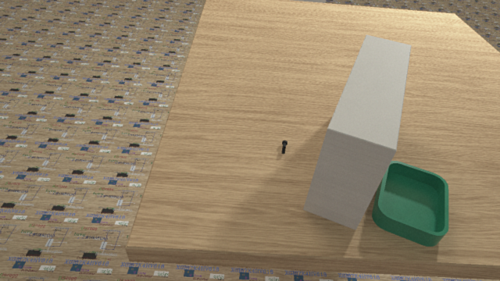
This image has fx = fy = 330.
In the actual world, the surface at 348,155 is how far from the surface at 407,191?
Approximately 156 millimeters
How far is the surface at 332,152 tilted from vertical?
Approximately 0°
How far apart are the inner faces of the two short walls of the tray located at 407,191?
Approximately 91 millimeters
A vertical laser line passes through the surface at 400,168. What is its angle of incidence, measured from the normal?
Approximately 89°
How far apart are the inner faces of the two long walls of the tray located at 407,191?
Approximately 68 millimeters
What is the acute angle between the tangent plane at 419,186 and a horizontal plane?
Approximately 1°
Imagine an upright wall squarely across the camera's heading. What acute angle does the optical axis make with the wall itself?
Approximately 48°
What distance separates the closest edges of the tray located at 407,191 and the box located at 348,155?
Approximately 14 millimeters
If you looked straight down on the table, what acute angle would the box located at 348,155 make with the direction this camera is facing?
Approximately 20°
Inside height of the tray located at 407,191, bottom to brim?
Approximately 18 millimeters
